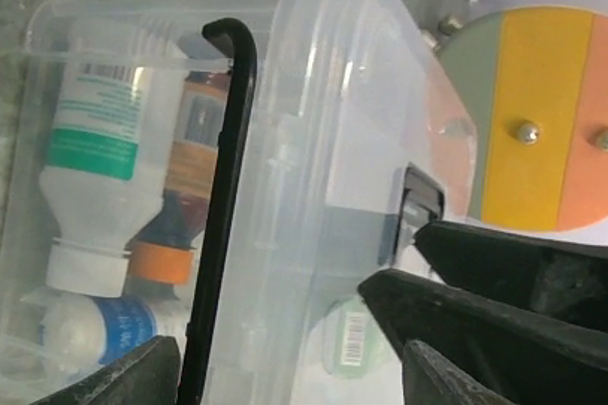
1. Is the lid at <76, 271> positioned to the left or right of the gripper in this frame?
left
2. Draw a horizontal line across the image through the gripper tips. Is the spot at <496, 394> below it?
yes
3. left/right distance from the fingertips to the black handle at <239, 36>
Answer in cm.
2.0 left
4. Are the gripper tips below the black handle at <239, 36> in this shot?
yes
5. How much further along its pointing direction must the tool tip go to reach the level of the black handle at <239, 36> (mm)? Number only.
60
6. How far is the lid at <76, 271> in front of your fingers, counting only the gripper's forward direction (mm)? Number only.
61
